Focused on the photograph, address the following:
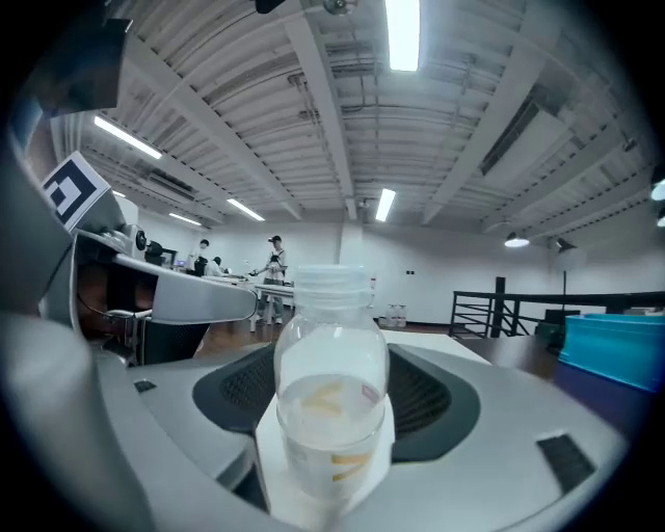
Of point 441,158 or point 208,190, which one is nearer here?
point 441,158

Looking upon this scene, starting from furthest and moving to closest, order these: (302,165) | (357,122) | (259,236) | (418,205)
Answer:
(259,236)
(418,205)
(302,165)
(357,122)

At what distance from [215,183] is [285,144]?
2.338m

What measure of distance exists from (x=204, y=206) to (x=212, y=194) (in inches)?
60.44

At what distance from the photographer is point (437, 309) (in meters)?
3.389

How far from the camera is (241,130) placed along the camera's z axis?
170.6cm

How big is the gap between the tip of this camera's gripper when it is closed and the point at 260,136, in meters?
2.858

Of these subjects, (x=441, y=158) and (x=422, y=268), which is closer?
(x=441, y=158)

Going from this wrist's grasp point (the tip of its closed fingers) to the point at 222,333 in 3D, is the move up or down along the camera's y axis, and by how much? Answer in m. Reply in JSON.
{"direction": "down", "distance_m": 0.921}

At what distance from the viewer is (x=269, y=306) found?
2716 mm

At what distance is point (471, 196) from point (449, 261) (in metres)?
1.636

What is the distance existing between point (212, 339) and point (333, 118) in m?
2.947

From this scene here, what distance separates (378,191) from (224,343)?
3.791 m

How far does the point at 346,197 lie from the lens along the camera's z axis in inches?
115.52

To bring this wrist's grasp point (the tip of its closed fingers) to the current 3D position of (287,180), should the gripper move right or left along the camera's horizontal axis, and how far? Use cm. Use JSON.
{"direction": "left", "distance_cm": 92.4}

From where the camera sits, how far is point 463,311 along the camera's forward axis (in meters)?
3.074

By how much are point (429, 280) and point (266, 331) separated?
3749mm

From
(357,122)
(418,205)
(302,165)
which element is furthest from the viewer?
(418,205)

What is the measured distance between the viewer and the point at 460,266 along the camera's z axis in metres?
3.346

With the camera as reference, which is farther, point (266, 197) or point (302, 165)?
point (266, 197)

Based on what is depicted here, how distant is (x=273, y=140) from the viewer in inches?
77.49

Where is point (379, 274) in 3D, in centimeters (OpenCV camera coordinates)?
(120.9, 25.6, 378.9)

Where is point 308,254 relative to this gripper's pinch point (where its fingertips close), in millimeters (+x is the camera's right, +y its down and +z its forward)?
(-628, -343, 4179)

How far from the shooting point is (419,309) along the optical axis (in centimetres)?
349.4

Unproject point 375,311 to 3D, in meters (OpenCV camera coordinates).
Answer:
(1.098, 1.152, 3.702)

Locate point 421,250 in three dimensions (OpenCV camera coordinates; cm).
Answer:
(227.1, -34.3, 362.2)

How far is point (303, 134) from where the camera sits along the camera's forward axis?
185.2 cm
